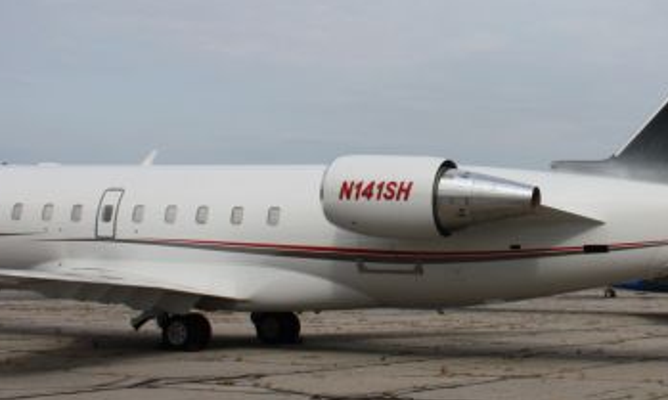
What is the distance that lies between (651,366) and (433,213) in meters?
3.43

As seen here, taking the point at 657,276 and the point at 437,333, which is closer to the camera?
the point at 657,276

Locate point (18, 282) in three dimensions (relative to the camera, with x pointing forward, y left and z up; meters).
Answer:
(14.92, 4.06, -1.06)

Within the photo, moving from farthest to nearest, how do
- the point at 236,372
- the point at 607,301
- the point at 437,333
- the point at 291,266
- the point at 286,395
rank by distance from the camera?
1. the point at 607,301
2. the point at 437,333
3. the point at 291,266
4. the point at 236,372
5. the point at 286,395

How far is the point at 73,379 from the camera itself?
13134 millimetres

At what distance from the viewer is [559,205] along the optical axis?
1501cm

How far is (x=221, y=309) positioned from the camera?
17060 mm

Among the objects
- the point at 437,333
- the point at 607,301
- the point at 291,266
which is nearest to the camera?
the point at 291,266

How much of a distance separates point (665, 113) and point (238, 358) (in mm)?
6557

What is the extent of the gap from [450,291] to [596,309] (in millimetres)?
18010

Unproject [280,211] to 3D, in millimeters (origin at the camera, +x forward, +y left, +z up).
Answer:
(16760, 774, -165)

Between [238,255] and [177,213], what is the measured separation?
132cm

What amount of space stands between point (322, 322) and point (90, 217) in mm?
7128

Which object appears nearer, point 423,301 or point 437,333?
point 423,301

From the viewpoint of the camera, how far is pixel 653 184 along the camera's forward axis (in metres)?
15.1

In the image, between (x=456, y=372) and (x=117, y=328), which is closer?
(x=456, y=372)

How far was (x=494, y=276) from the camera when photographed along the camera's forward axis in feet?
49.9

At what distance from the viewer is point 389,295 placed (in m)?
15.9

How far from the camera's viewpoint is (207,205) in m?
17.4

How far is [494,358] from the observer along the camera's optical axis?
16.0 m

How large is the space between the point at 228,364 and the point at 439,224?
3242 mm

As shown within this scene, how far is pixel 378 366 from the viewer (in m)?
14.8

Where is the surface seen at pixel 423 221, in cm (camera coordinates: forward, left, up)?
(1496, -116, -27)
